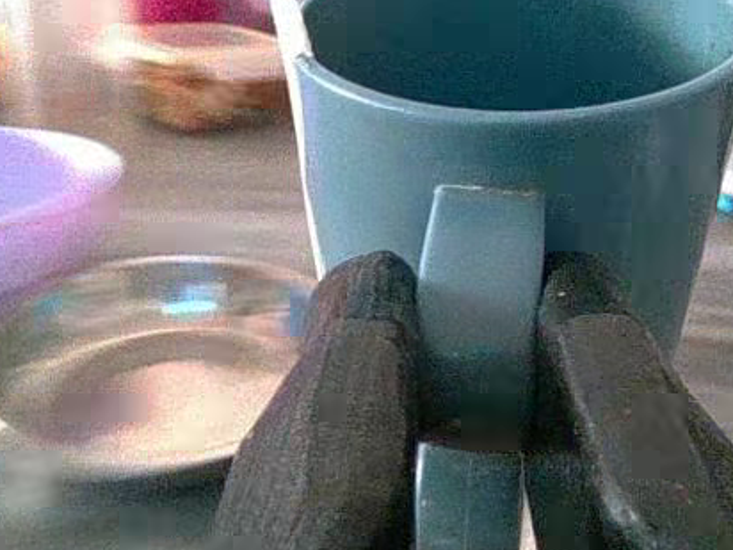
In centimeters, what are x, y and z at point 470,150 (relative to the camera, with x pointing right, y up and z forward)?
(1.3, 1.5, 8.9)

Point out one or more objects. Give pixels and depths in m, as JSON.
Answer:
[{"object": "mug", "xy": [529, 127], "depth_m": 0.085}]

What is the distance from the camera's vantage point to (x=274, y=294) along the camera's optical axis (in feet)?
1.05

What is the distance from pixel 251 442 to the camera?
65mm

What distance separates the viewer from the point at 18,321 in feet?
0.94

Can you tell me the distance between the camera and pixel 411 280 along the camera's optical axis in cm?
8.9

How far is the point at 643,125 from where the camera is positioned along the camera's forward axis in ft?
0.29

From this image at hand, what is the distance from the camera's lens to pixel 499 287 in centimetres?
8.3

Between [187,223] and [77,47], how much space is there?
0.486 ft

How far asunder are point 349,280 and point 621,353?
3.3cm

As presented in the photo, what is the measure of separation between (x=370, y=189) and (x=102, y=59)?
1.448 feet

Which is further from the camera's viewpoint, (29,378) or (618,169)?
(29,378)

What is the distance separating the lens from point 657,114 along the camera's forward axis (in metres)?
0.09

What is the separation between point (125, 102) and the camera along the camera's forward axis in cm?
50.4

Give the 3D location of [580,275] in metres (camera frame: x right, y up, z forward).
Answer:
(0.026, 0.000, 0.087)

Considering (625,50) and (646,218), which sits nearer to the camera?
(646,218)

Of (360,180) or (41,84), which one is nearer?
(360,180)

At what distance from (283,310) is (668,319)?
0.674 feet
